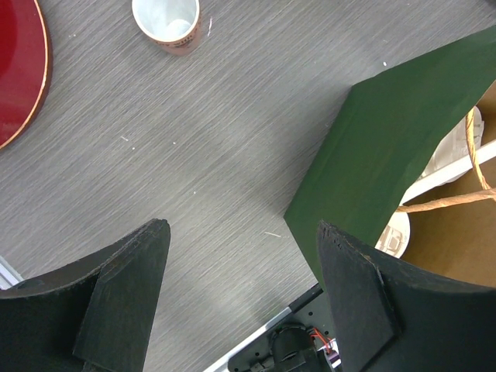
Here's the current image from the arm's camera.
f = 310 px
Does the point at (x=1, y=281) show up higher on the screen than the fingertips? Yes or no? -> No
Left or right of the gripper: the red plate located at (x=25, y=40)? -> Left
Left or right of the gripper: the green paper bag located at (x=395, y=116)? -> Right
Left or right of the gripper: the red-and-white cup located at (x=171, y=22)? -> Left
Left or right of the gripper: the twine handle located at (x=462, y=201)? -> Right
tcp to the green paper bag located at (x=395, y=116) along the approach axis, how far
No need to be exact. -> 11 centimetres
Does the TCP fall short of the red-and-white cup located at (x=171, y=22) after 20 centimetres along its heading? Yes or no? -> Yes
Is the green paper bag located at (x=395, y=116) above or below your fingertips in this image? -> Above
